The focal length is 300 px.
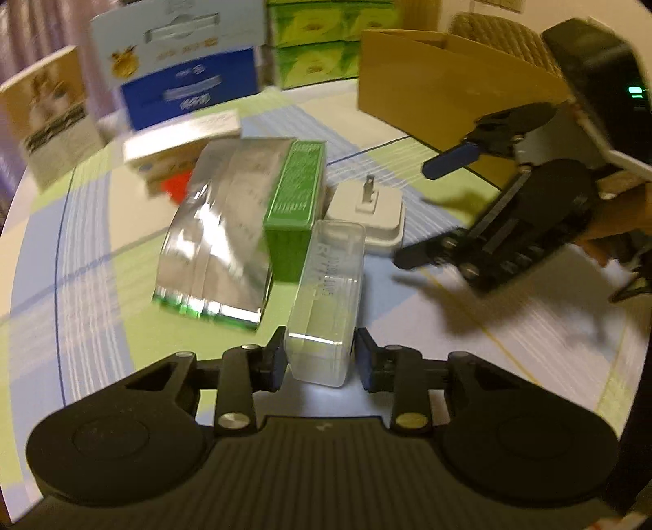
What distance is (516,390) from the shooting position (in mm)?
63

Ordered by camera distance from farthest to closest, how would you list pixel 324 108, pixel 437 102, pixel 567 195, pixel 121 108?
1. pixel 121 108
2. pixel 324 108
3. pixel 437 102
4. pixel 567 195

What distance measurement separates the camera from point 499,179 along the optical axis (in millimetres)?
292

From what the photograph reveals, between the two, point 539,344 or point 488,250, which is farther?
point 539,344

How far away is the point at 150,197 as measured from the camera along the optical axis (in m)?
0.282

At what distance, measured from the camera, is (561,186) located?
0.368 feet

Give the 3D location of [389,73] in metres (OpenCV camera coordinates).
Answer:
(0.085, -0.241, 0.335)

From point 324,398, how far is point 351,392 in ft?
0.053

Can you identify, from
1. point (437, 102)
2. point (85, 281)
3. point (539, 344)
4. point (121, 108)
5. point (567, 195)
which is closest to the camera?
point (567, 195)

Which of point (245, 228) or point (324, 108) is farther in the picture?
point (324, 108)

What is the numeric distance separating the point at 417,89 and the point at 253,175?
24.0 cm

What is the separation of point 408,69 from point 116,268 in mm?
380

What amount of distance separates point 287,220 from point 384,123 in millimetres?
290

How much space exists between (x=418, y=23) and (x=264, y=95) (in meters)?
0.723

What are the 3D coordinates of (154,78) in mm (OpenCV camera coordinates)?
(-256, -276, 348)

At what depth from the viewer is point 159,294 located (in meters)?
0.193

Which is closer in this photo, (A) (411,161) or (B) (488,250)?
(B) (488,250)

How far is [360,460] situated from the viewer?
0.161ft

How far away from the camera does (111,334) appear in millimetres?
182

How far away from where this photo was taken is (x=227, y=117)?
26.3cm

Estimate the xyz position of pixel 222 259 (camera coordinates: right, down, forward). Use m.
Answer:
(-0.068, 0.000, 0.197)

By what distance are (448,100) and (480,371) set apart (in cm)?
31.4

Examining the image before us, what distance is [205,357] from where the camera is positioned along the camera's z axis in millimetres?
177
